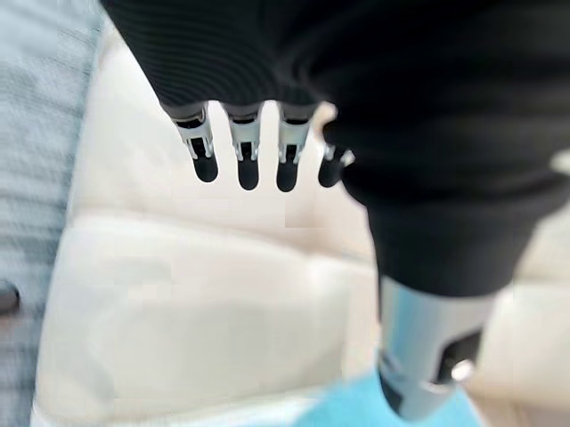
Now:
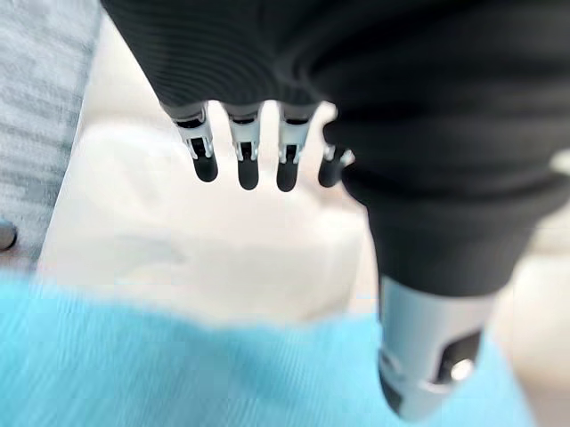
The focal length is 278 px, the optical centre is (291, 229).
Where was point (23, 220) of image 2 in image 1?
[24, 280]
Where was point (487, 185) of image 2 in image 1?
on the gripper
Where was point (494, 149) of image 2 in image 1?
on the gripper
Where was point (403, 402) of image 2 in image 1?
on the gripper
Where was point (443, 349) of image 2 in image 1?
on the gripper
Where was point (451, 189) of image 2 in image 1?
on the gripper
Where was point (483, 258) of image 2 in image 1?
on the gripper
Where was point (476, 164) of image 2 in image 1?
on the gripper
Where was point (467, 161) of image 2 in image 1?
on the gripper
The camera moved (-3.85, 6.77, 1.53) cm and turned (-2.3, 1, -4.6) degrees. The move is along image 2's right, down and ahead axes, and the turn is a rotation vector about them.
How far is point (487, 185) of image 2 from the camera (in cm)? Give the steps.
In image 1: it moves with the camera, so can't triangulate
Estimated depth: about 5.3 cm
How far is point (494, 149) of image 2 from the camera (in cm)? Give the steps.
In image 1: it moves with the camera, so can't triangulate
Estimated depth: about 5.0 cm
